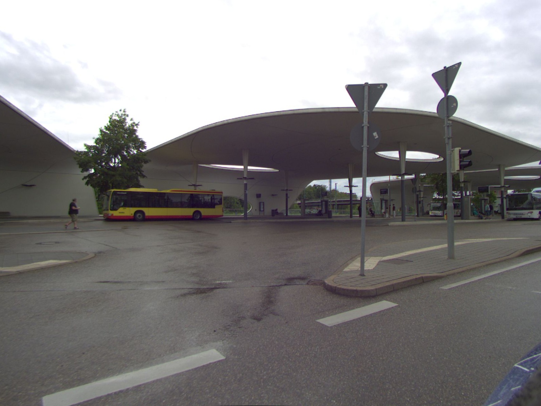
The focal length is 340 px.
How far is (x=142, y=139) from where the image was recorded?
1369 inches

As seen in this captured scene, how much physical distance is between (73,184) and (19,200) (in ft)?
19.1

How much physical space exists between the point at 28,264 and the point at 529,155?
4848 centimetres

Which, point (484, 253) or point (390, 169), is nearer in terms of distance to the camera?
point (484, 253)

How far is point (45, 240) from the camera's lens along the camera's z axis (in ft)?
43.6

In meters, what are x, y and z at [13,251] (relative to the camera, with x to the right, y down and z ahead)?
(-7.76, 1.42, 9.79)

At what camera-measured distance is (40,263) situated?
25.7 feet

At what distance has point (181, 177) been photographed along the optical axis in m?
49.3

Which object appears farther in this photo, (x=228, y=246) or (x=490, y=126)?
(x=490, y=126)

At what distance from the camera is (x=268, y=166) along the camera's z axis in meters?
44.9

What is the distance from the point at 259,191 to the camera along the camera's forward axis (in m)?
58.5

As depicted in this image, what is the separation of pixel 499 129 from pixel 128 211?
3342 centimetres

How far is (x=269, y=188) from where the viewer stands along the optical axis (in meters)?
59.8

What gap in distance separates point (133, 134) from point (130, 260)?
1093 inches

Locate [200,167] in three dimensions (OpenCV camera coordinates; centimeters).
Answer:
(-1015, -493, 4824)

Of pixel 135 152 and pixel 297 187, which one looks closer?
pixel 135 152

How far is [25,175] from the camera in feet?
123

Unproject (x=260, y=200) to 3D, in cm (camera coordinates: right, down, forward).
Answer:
(-172, -37, 5880)

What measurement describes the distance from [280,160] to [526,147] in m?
25.8

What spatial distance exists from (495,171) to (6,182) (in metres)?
69.0

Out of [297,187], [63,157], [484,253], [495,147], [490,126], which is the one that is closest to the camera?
[484,253]

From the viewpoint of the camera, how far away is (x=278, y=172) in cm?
5504

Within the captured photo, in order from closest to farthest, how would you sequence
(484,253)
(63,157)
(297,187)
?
(484,253) < (63,157) < (297,187)
